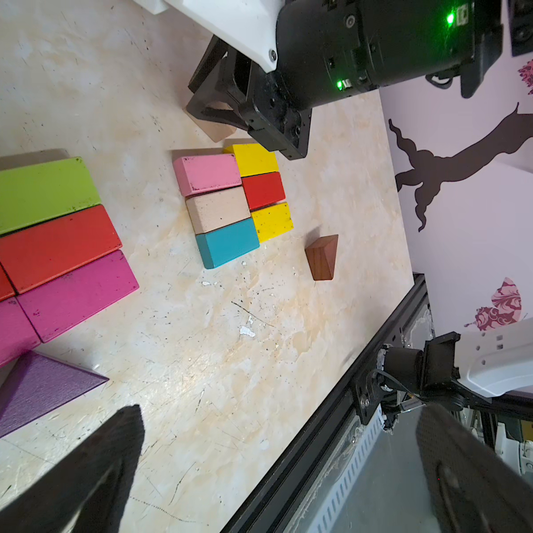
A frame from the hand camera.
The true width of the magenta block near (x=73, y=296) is 3 cm.
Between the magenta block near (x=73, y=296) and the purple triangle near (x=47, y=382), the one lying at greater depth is the magenta block.
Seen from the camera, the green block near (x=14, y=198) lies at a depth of 16 cm.
